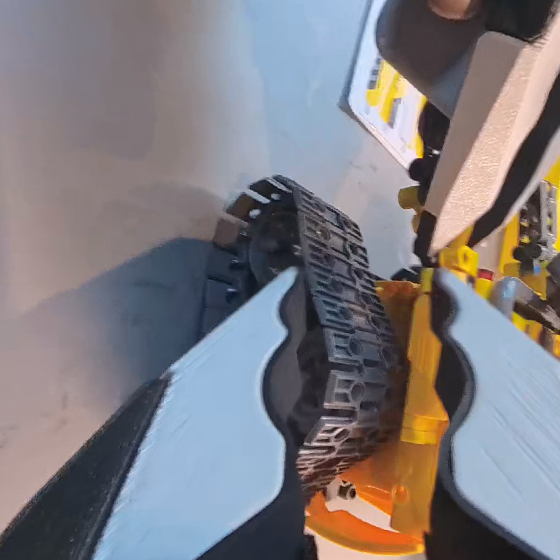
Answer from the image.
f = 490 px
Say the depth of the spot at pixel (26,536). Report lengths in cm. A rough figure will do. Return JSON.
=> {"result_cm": 7}
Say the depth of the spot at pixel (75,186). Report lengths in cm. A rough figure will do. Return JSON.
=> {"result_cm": 18}
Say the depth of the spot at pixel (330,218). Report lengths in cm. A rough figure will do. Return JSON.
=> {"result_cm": 19}
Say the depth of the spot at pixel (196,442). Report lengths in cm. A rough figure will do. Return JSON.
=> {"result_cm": 8}
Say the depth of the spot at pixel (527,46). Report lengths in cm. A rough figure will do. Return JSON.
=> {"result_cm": 11}
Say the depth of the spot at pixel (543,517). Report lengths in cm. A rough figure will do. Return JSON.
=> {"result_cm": 6}
